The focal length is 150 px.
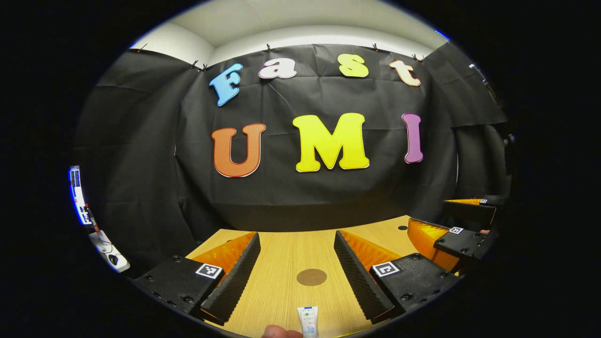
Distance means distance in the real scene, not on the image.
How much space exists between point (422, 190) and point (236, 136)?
3.423 ft

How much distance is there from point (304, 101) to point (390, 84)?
0.579 m

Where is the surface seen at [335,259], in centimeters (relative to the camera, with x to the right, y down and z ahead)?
(12.3, 32.5, 42.3)

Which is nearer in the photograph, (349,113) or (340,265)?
(340,265)

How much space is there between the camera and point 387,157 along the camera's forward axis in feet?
2.143

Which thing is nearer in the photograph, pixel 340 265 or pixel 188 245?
pixel 340 265

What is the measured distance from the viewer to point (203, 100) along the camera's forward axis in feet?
2.132

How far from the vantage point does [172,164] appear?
0.604 meters

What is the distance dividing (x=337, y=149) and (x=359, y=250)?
606 millimetres

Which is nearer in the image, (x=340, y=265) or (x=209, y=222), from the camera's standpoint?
(x=340, y=265)

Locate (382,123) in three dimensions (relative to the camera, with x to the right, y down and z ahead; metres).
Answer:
(0.431, -0.303, 0.651)

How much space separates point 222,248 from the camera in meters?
0.100

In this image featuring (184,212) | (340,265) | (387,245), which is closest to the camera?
(340,265)

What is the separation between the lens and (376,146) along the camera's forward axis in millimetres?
651

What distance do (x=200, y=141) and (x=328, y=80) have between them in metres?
0.782

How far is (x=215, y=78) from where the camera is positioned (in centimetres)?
65.2

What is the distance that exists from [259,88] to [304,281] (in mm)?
968

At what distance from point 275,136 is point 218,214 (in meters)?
0.533

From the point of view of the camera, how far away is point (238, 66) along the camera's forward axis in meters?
0.656

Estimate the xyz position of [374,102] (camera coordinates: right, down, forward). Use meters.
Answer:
(0.413, -0.450, 0.656)

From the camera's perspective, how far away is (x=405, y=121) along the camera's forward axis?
2.000 feet

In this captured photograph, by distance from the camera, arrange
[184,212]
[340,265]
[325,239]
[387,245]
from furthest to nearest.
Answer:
1. [184,212]
2. [325,239]
3. [387,245]
4. [340,265]

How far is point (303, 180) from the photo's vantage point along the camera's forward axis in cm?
67.2
